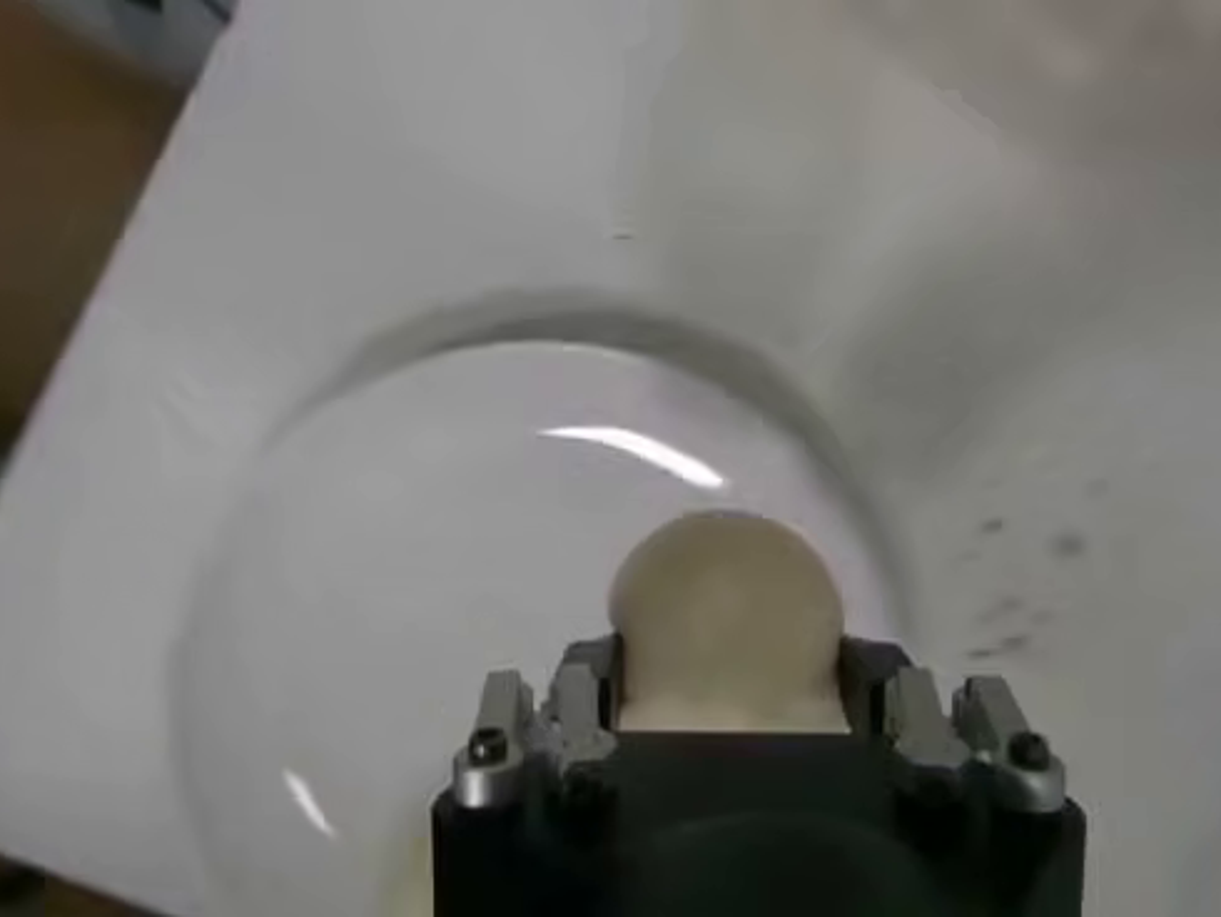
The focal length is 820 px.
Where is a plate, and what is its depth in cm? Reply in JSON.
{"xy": [360, 599], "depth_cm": 37.5}
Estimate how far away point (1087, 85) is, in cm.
39.1
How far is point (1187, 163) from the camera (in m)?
0.401
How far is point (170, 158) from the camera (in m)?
0.348
